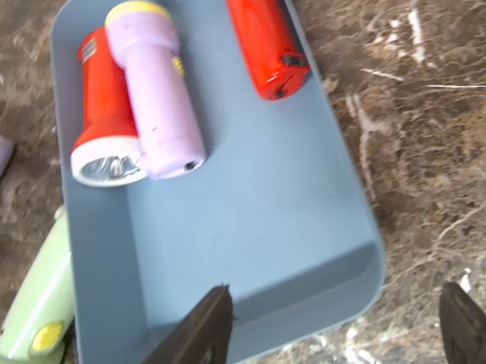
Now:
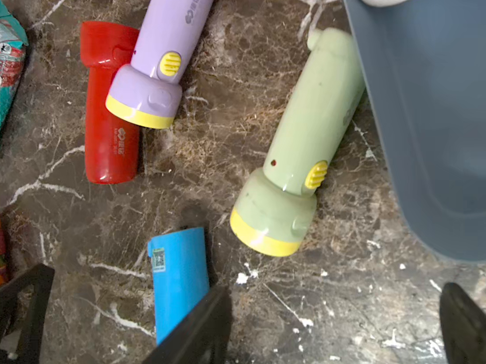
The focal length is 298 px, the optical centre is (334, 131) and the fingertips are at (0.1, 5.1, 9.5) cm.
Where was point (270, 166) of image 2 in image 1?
[0, 335]
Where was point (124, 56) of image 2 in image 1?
out of view
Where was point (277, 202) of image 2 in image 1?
out of view
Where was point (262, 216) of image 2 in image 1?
out of view
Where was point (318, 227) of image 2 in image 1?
out of view
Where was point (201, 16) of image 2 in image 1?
out of view
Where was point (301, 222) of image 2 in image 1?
out of view
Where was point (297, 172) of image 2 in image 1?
[22, 339]
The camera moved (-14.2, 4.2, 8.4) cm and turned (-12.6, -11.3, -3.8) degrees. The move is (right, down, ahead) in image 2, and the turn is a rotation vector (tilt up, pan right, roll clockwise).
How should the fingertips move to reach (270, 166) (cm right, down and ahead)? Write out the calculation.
Match in image 1: (0, 335)
Lens distortion: small
With the camera's turn undone = (0, 335) rotated by (12.6, 11.3, 3.8) degrees = (125, 212)
Parallax in x = 125 - 270 = -145 px
Pixels from centre = 125 - 334 = -209 px
Depth = (focal length * move right - pixels from centre * move ahead) / parallax = (298 * (-14.2) - (-209) * 8.4) / (-145) = (-4231.6 - (-1755.6)) / (-145) = -2476 / (-145) = 17.1 cm
Right of the camera ~ -3.7 cm
Down from the camera ~ 1.8 cm
Offset = (right, down, depth) - fingertips = (-3.7, 1.8, 17.1) - (0.1, 5.1, 9.5) = (-3.8, -3.3, 7.6) cm
Would the fingertips close on that exact spot? no
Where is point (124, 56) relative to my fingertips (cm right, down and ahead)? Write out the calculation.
Match in image 1: out of view, so can't triangulate
Depth ~ 23.6 cm
Right of the camera ~ -16.6 cm
Down from the camera ~ -5.6 cm
Offset = (right, down, depth) - fingertips = (-16.6, -5.6, 23.6) - (0.1, 5.1, 9.5) = (-16.7, -10.7, 14.1) cm
Would the fingertips close on that exact spot? no
